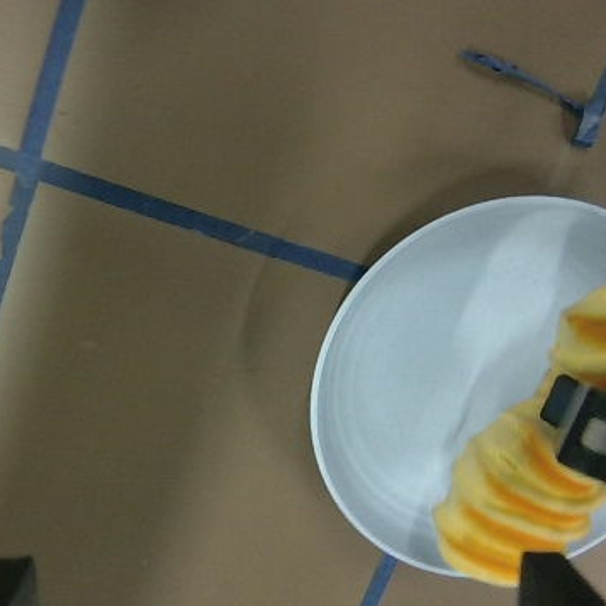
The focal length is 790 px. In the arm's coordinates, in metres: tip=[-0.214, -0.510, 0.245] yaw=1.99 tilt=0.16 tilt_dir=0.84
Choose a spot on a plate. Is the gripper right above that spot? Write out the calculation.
Plate: pixel (438, 340)
Spot straight below the gripper: (202, 275)
Offset right in the image ≈ 0.126 m
Offset up in the image ≈ -0.039 m
Image right, in the arm's axes = (cos(yaw), sin(yaw)) = (cos(1.99), sin(1.99)) = (-0.407, 0.913)
Image up, in the arm's axes = (-sin(yaw), cos(yaw)) = (-0.913, -0.407)
Move = offset right · image right + offset up · image up = 0.126 · (-0.407, 0.913) + (-0.039) · (-0.913, -0.407) = (-0.016, 0.131) m
New position = tip + move = (-0.214, -0.510) + (-0.016, 0.131) = (-0.230, -0.379) m
Distance to move = √((-0.016)² + 0.131²) = 0.132 m
Lined up (within 0.02 m)? 0.132 ≥ 0.02, so no
